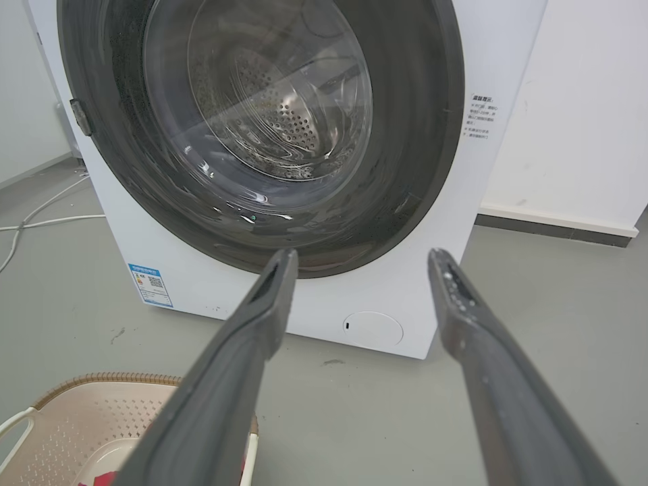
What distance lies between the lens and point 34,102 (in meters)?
1.144

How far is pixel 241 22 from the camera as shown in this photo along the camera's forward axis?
0.402 meters

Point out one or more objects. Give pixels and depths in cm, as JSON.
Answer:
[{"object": "laundry basket", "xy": [69, 419], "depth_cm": 48.4}]

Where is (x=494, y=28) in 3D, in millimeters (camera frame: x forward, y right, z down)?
(309, 168, -214)

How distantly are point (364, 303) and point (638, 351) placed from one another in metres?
0.667

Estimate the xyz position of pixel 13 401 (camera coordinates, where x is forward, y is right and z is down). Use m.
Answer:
(0.613, -0.550, 0.282)

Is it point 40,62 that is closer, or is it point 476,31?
point 476,31

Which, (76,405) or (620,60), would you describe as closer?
(76,405)

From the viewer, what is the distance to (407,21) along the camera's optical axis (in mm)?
290

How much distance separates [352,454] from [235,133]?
53.9 centimetres

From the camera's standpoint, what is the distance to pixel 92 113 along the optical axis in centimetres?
45.8

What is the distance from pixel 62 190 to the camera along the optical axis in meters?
1.247

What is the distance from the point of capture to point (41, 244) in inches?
39.06

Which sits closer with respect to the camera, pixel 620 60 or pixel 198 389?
pixel 198 389

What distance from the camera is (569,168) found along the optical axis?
896mm

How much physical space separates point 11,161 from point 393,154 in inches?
52.91

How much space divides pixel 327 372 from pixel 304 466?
169 millimetres

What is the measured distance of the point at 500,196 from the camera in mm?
1009
